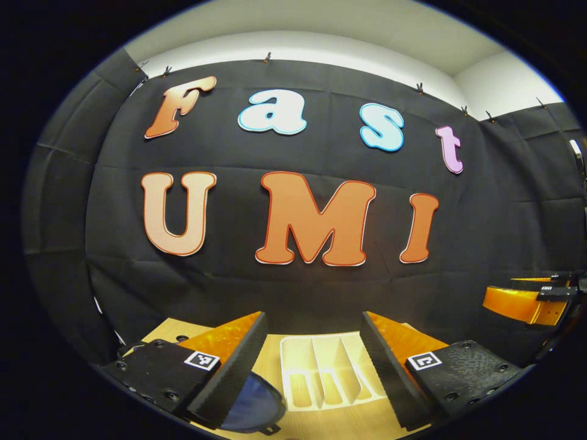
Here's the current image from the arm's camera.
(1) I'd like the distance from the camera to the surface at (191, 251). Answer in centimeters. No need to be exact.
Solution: 57 cm or so.
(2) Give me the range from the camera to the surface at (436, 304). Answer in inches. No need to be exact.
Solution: I'd say 25 in.
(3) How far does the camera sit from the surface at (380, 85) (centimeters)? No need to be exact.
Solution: It's roughly 57 cm from the lens.
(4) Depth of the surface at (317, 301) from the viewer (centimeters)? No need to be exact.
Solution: The surface at (317, 301) sits about 66 cm away.
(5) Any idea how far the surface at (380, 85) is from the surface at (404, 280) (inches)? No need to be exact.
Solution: Best guess: 36 in.
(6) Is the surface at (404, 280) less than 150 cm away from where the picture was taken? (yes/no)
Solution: Yes.
